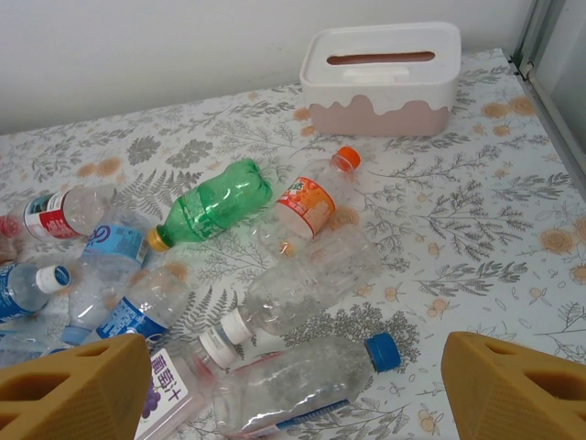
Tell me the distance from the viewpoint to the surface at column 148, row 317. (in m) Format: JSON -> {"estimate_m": 0.355}
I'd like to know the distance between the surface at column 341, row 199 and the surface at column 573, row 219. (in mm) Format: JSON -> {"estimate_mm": 243}
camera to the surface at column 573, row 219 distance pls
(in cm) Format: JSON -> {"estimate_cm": 37.3}
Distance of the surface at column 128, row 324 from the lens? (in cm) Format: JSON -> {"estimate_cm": 34.9}
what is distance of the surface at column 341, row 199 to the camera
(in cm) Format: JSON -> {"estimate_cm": 42.1}
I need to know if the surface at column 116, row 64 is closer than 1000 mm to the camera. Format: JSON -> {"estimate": true}
